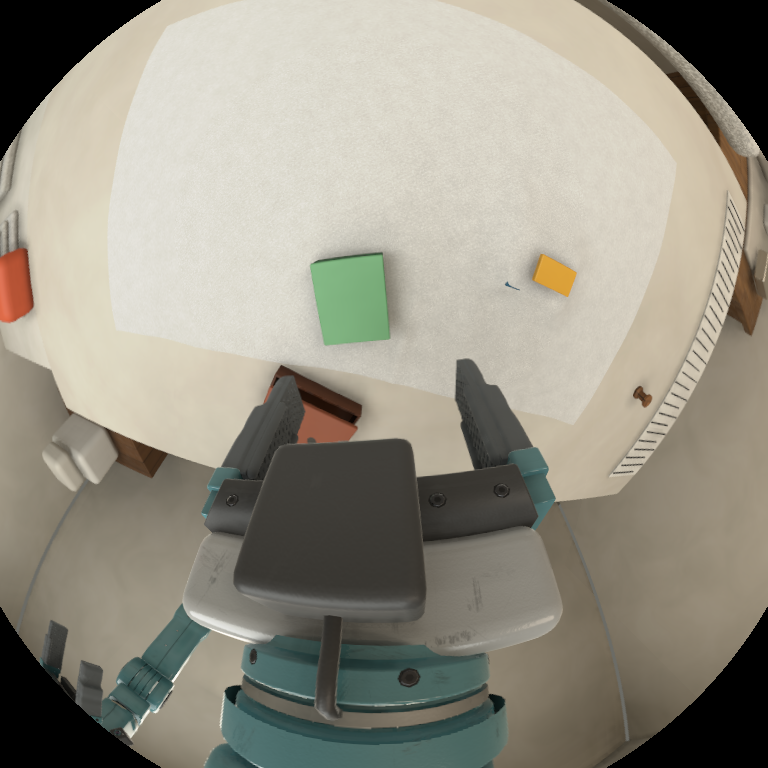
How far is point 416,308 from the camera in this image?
1.088 ft

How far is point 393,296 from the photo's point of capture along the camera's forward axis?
32.6cm

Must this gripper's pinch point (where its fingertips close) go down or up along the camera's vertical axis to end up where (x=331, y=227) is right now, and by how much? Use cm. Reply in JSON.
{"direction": "up", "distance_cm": 18.9}

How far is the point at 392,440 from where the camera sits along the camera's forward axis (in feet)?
0.181

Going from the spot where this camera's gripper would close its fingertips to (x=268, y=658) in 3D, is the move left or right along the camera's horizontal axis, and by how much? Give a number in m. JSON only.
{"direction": "left", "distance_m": 0.017}

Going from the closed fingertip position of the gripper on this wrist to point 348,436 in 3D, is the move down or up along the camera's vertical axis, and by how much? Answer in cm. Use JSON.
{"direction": "down", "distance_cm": 7.3}

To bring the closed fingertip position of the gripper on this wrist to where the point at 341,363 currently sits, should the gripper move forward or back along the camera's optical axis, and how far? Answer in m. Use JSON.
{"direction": "forward", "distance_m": 0.218}

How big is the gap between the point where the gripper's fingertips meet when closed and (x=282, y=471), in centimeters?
11.1

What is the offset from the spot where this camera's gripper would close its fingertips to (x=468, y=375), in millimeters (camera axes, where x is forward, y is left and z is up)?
(-26, -48, 6)

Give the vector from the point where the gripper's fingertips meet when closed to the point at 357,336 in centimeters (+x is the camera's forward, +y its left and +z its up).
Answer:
(15.1, 2.6, 5.8)

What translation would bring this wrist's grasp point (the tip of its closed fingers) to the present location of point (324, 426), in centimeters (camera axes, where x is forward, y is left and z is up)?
(20.5, 7.8, -5.7)

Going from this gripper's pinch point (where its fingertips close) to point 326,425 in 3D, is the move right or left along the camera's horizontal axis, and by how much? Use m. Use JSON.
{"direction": "left", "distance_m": 0.075}

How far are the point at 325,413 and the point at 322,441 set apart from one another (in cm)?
5.5

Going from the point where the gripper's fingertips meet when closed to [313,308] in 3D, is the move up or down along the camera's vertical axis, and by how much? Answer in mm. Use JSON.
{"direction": "up", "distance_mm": 101}

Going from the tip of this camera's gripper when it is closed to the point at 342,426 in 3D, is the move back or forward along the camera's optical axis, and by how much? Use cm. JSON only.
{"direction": "forward", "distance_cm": 20.4}

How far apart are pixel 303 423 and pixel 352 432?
70mm

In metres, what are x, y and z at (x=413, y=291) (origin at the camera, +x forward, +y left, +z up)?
(0.322, -0.037, 0.117)

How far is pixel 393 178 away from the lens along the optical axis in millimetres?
246

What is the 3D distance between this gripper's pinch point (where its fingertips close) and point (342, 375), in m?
0.237
